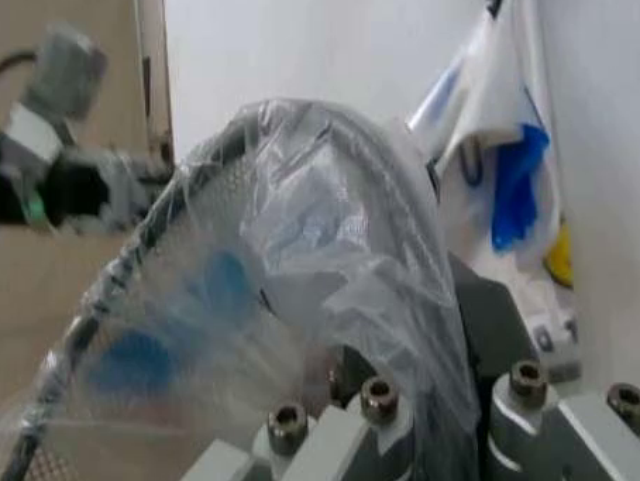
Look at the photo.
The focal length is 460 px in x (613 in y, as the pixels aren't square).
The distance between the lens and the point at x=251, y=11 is 78.0 cm.
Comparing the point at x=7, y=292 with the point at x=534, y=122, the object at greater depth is the point at x=7, y=292.
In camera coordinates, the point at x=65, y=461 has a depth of 19.8 cm.
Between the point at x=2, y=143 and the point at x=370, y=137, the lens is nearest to the point at x=370, y=137.
